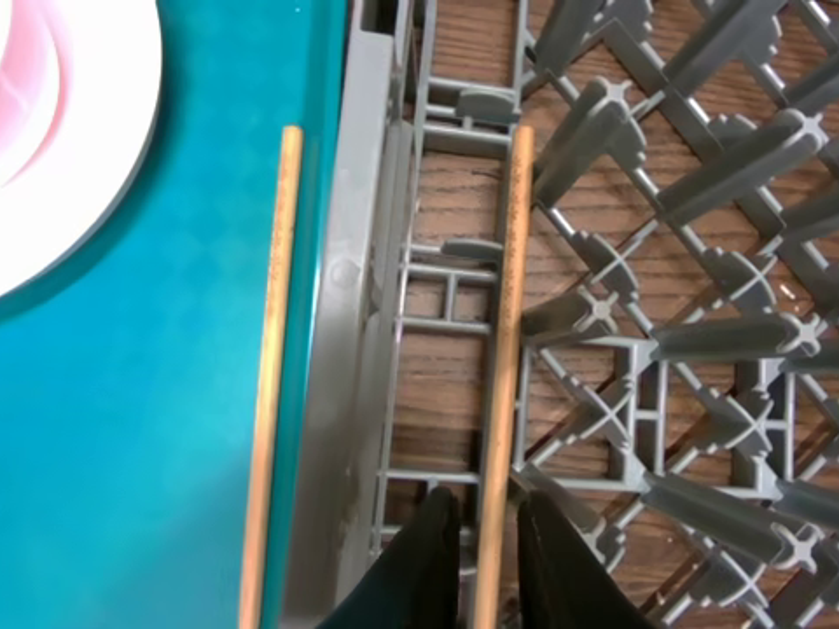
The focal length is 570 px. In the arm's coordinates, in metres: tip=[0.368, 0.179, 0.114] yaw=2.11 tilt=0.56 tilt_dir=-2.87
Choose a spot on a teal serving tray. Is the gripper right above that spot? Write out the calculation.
Teal serving tray: at (97, 373)
Where the gripper would land: (436, 439)
Offset right in the picture ≈ -0.119 m
Offset up in the picture ≈ 0.025 m
Picture right, in the arm's axes = (cos(yaw), sin(yaw)) = (cos(2.11), sin(2.11)) = (-0.513, 0.858)
Picture up, in the arm's axes = (-sin(yaw), cos(yaw)) = (-0.858, -0.513)
Move = offset right * picture right + offset up * picture up = -0.119 * (-0.513, 0.858) + 0.025 * (-0.858, -0.513) = (0.040, -0.115) m
Goal = tip + move = (0.368, 0.179) + (0.040, -0.115) = (0.408, 0.064) m
Distance to move = sqrt(0.040^2 + (-0.115)^2) = 0.122 m
Lined up (within 0.02 m)? 0.122 >= 0.02, so no
